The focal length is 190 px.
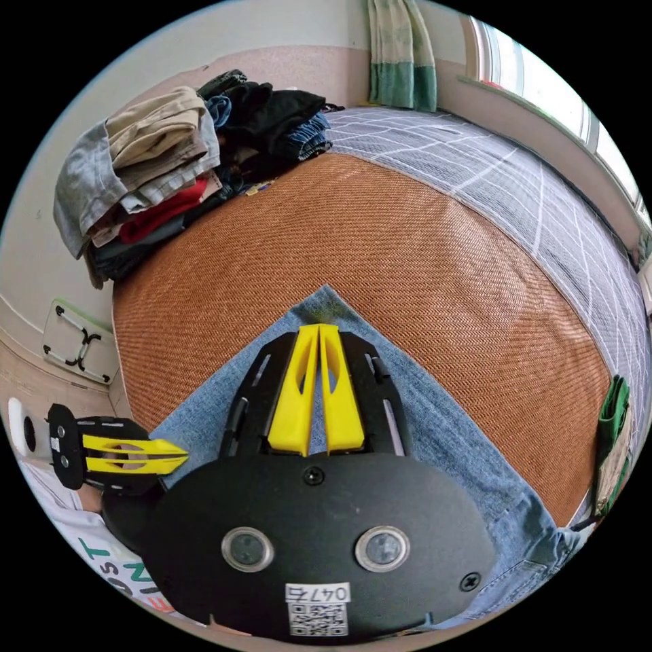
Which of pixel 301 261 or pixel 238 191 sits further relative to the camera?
pixel 238 191

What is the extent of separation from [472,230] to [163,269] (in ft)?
2.12

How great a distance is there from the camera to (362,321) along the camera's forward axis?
0.22m

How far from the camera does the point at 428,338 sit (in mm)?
218

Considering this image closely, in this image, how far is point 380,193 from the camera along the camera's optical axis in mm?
319

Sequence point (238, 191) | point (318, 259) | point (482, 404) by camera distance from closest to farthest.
1. point (482, 404)
2. point (318, 259)
3. point (238, 191)

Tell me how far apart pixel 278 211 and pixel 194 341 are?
0.944 feet

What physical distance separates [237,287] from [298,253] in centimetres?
11.0

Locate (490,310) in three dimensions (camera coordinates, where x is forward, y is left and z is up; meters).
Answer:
(0.219, -0.233, 0.032)

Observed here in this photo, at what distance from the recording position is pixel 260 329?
0.25 m

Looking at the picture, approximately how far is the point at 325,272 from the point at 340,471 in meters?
0.25

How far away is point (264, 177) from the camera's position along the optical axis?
1.323 feet

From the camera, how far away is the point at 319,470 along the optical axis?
0.05 m

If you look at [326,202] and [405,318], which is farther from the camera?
[326,202]

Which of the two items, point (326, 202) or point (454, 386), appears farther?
point (326, 202)

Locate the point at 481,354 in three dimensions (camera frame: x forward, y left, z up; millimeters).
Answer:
(203, -199, -28)

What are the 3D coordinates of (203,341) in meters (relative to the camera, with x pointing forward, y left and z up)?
(0.251, 0.187, -0.012)

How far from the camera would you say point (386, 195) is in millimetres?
315

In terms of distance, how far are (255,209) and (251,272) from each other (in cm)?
18.4

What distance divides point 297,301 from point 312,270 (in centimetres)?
5.3

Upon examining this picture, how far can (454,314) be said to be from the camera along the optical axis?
226mm

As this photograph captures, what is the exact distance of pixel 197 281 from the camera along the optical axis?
0.29 m

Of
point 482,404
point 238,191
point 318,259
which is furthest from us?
point 238,191
